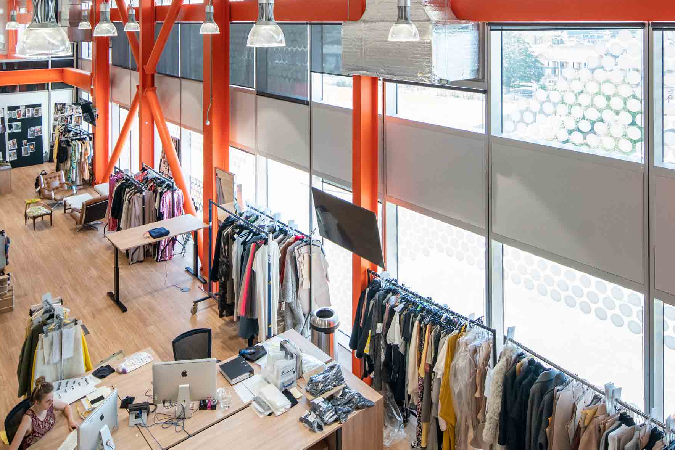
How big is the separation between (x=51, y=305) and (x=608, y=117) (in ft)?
16.5

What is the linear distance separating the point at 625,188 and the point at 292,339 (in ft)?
10.8

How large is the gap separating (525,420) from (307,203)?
13.0 ft

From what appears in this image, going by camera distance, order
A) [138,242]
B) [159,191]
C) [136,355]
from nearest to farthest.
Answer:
[136,355], [138,242], [159,191]

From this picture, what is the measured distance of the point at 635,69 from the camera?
4078 millimetres

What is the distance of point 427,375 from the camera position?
5.28 metres

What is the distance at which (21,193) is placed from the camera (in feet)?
47.7

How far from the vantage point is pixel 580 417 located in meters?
4.13

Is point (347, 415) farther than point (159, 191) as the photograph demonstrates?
No

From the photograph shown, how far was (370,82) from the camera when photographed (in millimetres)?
6064

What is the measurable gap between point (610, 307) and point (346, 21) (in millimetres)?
3444

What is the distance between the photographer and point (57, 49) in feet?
11.1

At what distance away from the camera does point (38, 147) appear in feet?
57.2

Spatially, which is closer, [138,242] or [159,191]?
[138,242]

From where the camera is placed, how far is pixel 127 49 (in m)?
12.9

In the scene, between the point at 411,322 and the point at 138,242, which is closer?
the point at 411,322

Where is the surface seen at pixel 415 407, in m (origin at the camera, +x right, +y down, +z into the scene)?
(0.73, 1.72, 5.64)

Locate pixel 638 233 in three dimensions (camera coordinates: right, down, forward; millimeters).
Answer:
(2029, 61, 4093)

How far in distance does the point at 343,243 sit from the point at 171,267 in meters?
4.96

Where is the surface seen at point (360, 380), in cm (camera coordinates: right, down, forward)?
(21, 140, 538)

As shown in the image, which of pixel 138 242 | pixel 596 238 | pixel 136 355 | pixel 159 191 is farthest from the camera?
pixel 159 191

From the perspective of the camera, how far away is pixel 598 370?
463cm

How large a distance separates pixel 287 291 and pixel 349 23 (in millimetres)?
3033
